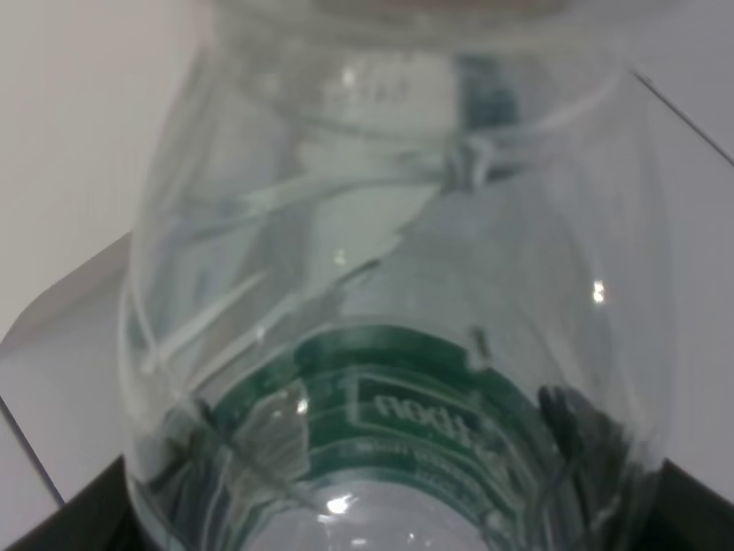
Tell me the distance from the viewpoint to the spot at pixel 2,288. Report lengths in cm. ~30.2 centimetres
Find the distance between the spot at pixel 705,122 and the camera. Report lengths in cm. ~35.2 centimetres
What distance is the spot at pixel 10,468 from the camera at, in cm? ~42.6 centimetres
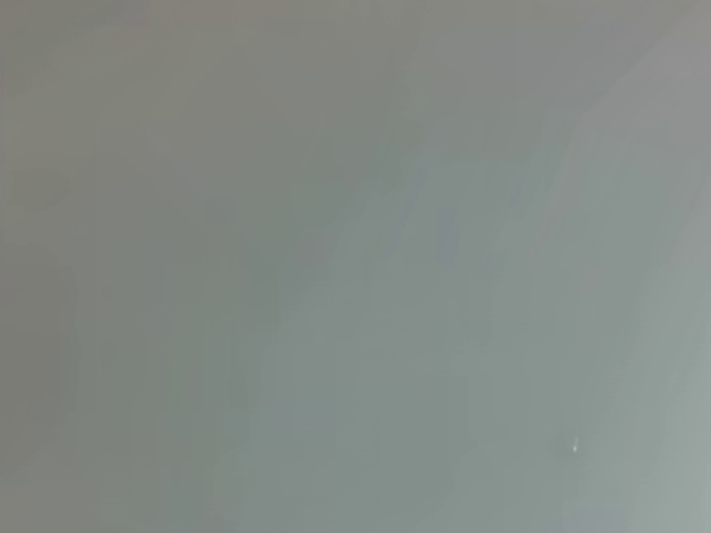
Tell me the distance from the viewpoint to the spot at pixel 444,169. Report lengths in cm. ~46.5 centimetres
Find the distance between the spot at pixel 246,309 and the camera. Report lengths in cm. ~42.2 centimetres
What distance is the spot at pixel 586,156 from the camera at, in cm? ~47.1 centimetres
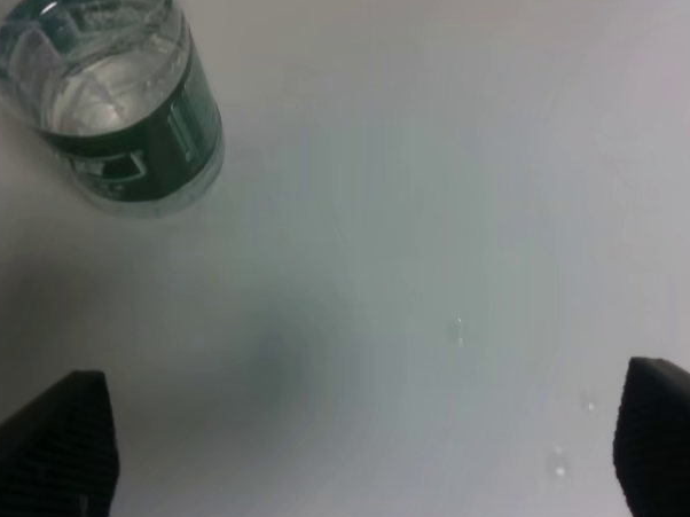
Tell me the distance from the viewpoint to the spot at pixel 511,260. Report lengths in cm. ~27.2 centimetres
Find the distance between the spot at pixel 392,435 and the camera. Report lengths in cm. ~24.8 centimetres
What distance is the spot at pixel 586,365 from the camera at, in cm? ~25.7 centimetres
